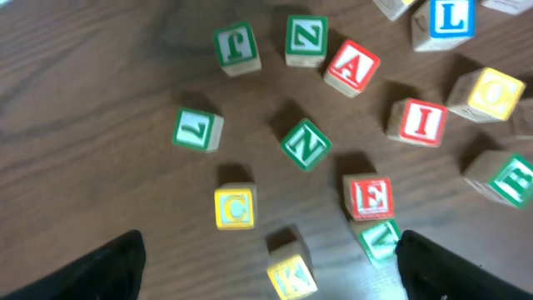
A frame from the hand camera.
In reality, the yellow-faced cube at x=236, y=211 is three centimetres wide.
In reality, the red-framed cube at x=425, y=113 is three centimetres wide.
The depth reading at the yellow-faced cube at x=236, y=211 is twenty-one centimetres.
